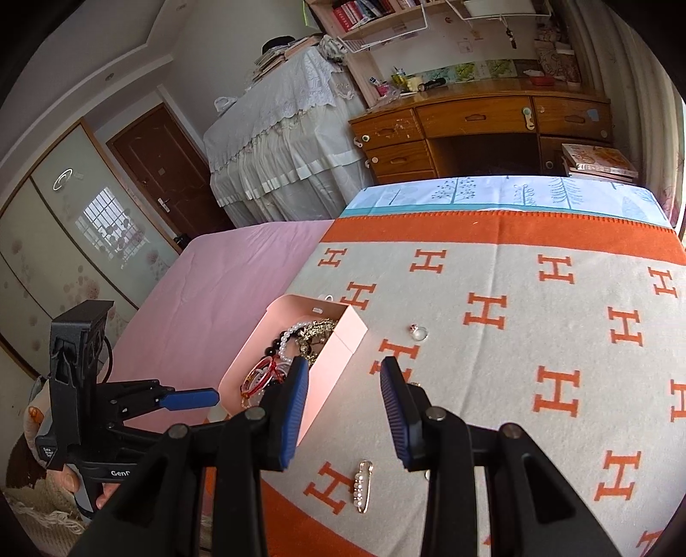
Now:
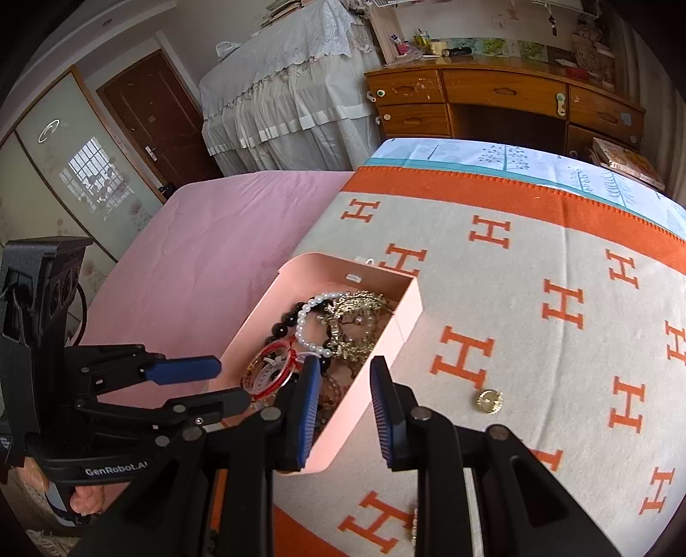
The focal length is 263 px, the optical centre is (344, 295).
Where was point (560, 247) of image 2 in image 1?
[489, 262]
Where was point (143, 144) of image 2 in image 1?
[155, 196]
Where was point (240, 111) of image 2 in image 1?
[243, 164]
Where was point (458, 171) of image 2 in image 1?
[411, 212]
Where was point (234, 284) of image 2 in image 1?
[244, 324]
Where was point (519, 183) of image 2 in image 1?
[461, 212]
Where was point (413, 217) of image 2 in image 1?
[369, 258]
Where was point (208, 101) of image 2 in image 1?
[213, 154]
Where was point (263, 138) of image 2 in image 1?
[266, 190]
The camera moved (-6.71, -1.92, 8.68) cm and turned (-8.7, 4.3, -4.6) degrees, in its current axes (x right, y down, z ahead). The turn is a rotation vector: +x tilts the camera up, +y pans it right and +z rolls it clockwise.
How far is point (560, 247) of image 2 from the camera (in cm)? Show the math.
Match in image 1: (489, 262)
Lens distortion: too large to triangulate
Depth by eye ≈ 20.6 cm
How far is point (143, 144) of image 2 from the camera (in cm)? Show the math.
Match in image 1: (155, 196)
Lens distortion: too large to triangulate
Depth by eye ≈ 185.9 cm
